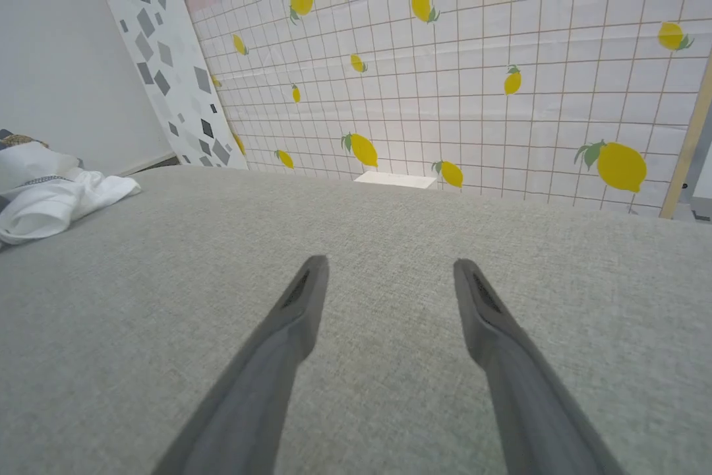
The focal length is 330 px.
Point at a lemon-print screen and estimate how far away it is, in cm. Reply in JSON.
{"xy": [483, 99], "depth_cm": 66.9}
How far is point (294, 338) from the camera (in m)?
0.08
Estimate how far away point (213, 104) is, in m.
1.14
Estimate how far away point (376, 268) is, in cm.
18.5
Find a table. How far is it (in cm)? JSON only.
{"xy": [378, 225], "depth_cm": 23.3}
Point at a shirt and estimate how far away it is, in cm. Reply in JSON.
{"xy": [35, 198], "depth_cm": 27.4}
